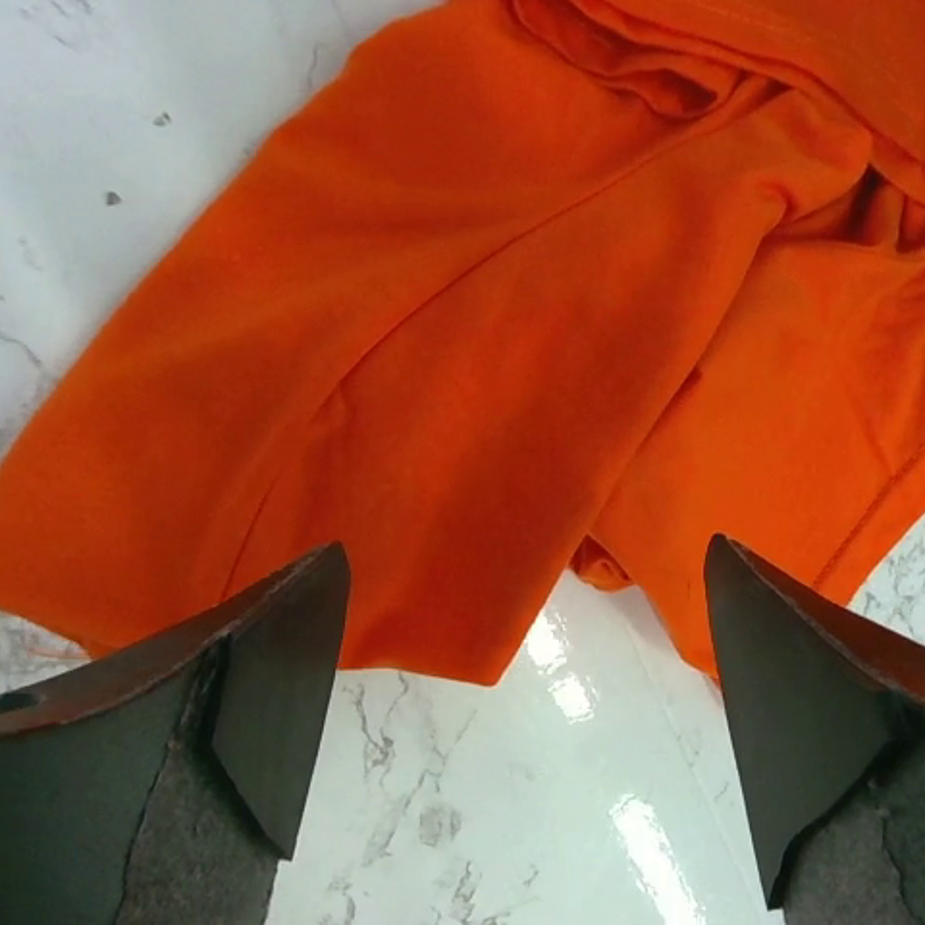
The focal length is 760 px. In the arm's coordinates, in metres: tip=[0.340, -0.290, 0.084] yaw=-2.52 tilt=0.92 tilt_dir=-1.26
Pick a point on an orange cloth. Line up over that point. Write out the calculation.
Orange cloth: at (582, 284)
Spot straight below the gripper: (454, 535)
Error right in the image ≈ 0.033 m
Error up in the image ≈ 0.065 m
Image right, in the arm's axes = (cos(yaw), sin(yaw)) = (cos(-2.52), sin(-2.52)) = (-0.813, -0.582)
Image up, in the arm's axes = (-sin(yaw), cos(yaw)) = (0.582, -0.813)
Move = error right × image right + error up × image up = 0.033 × (-0.813, -0.582) + 0.065 × (0.582, -0.813) = (0.011, -0.072) m
New position = tip + move = (0.340, -0.290) + (0.011, -0.072) = (0.351, -0.362) m
Length of the move = √(0.011² + (-0.072)²) = 0.073 m
Lined up before the move (within 0.02 m)? 0.073 ≥ 0.02, so no
